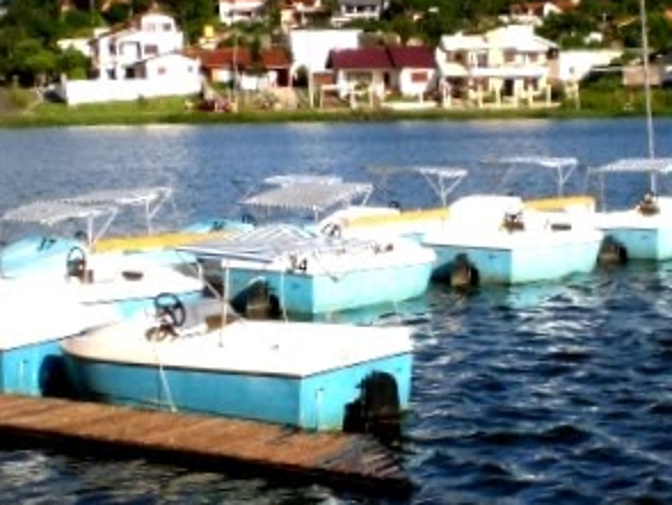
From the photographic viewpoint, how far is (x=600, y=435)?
61.2 ft

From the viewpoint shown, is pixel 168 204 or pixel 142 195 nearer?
pixel 142 195

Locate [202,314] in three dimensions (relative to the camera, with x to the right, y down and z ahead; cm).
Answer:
(-193, 89, 2002)

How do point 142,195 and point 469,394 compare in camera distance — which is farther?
point 142,195

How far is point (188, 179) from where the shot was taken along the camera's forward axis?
7080 cm

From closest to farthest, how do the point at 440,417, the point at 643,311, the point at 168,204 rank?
1. the point at 440,417
2. the point at 643,311
3. the point at 168,204

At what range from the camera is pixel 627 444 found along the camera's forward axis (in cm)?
1812

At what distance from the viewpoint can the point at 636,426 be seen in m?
19.1

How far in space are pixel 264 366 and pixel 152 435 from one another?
5.64ft

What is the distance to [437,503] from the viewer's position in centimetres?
1566

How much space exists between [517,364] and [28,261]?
40.1 ft

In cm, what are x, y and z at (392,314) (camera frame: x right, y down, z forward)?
(117, 129, 2886)

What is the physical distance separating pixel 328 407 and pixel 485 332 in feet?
31.2

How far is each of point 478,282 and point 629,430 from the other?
45.2ft

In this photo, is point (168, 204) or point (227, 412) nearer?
point (227, 412)

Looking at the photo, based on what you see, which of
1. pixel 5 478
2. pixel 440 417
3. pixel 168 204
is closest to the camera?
pixel 5 478

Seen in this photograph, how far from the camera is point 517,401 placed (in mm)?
20882

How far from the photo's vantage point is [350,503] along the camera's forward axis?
1552 centimetres

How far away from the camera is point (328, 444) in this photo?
16649mm

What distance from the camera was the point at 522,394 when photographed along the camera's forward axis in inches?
841

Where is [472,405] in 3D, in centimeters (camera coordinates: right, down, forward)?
(204, 229, 2067)

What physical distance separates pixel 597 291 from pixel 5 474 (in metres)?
17.8

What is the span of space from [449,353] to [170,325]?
274 inches
